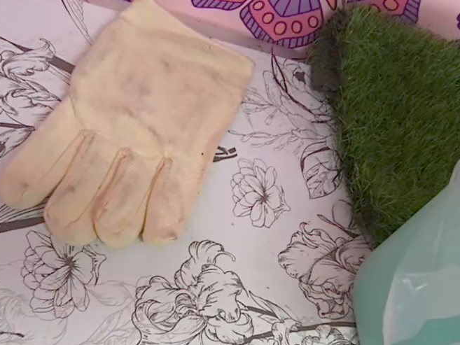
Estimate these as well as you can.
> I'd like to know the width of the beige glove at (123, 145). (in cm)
About 12.6 centimetres across.
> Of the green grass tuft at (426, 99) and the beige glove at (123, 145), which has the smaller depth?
The beige glove is nearer the lens.
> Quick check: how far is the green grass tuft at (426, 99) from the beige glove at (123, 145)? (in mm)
roughly 319 millimetres
